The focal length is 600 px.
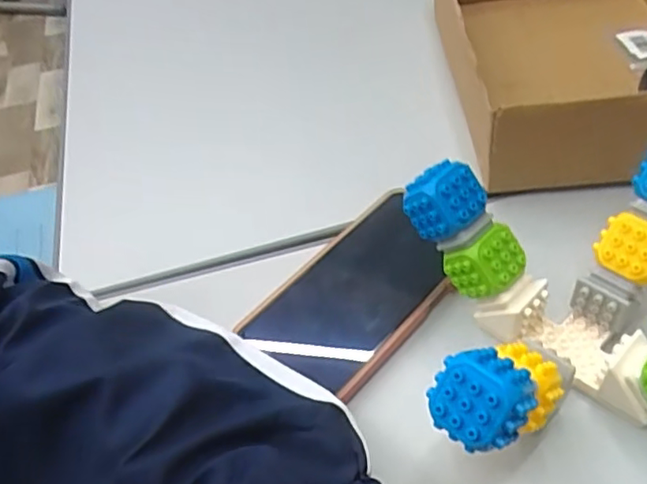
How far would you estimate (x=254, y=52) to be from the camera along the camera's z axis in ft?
3.894

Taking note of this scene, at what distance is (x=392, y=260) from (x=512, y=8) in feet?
1.184

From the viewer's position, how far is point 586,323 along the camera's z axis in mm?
331

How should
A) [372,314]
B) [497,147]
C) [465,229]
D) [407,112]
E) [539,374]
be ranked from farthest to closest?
[407,112], [497,147], [372,314], [465,229], [539,374]

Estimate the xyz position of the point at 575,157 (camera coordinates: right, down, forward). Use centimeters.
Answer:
(17.2, -5.6, 40.6)

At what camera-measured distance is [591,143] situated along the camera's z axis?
39.9 cm

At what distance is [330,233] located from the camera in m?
0.412

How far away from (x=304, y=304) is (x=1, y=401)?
6.60 inches

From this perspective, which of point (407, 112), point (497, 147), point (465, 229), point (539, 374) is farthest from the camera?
point (407, 112)

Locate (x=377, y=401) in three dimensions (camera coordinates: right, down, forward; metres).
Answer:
(0.030, 0.089, 0.322)

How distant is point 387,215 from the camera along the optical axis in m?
0.411

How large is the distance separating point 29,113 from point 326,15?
3.672 feet

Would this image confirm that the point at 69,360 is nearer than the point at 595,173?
Yes

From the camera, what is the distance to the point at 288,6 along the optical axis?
42.83 inches

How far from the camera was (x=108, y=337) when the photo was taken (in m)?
0.274

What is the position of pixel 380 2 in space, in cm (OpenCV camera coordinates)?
(10.6, -42.9, 112.6)

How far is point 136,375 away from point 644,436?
251mm

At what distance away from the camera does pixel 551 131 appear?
0.391 metres

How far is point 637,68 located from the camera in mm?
499

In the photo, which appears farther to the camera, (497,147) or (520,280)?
(497,147)

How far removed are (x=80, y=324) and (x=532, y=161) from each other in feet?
0.989
